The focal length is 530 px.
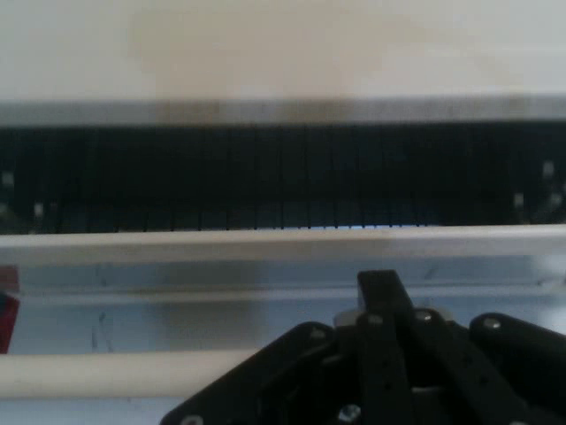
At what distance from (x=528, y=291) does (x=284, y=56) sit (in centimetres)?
33.9

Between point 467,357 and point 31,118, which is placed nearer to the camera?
point 467,357

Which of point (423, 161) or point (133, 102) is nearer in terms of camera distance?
point (133, 102)

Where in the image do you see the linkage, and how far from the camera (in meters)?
(389, 372), 0.108 meters

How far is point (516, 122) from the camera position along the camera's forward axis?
20.9cm

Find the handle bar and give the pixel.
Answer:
[115, 372]

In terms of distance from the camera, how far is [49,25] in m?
0.205

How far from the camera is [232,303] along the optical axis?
0.460 m

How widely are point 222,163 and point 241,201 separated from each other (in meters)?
0.042

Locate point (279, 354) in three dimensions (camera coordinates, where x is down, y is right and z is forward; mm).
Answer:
(32, -1, 122)

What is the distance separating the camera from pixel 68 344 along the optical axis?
0.446m

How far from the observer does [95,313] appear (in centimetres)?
45.5

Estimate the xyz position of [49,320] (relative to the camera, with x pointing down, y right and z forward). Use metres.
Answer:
(0.091, -0.196, 0.453)

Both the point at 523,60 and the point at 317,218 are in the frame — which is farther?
the point at 317,218

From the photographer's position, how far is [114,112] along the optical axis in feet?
0.654

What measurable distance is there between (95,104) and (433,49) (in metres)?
0.127

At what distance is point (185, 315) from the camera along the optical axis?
1.492 feet

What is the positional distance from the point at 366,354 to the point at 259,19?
14.1cm

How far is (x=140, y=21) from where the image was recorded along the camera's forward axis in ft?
0.675
